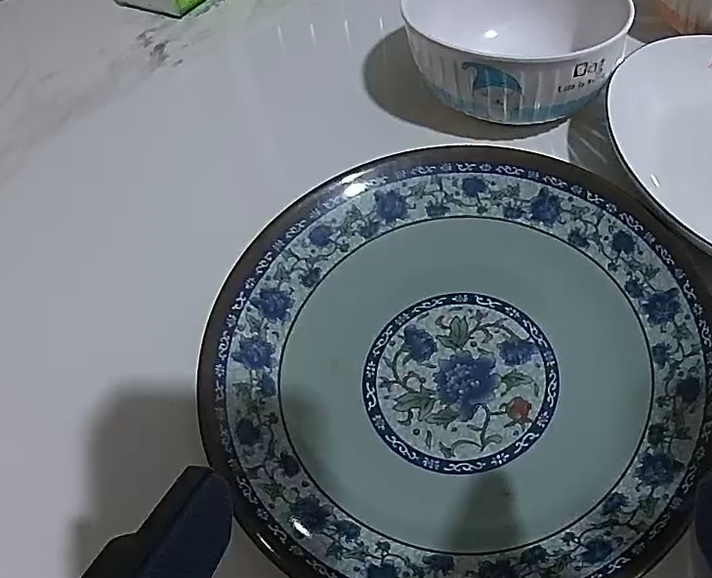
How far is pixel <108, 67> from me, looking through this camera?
~400 millimeters.
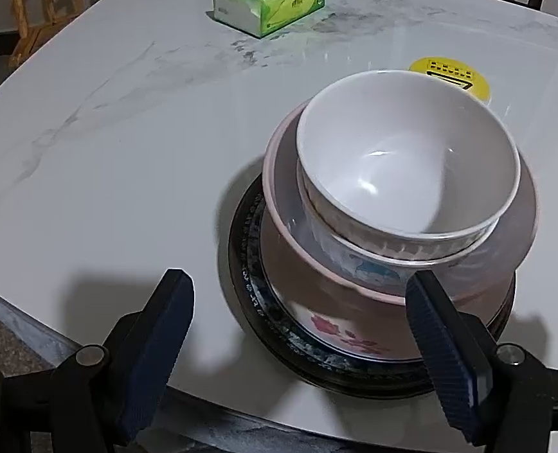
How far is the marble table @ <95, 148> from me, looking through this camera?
~360 millimeters.
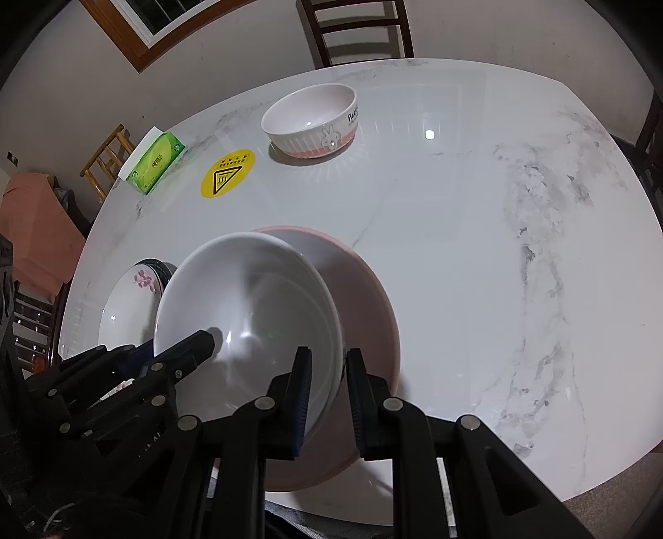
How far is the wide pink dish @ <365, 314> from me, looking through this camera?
~118 millimeters.
